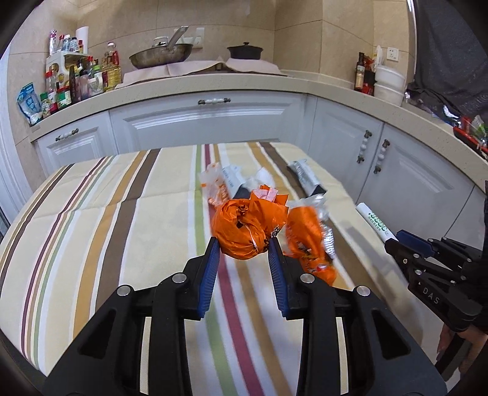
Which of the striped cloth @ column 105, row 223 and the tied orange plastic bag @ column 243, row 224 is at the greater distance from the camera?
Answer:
The striped cloth
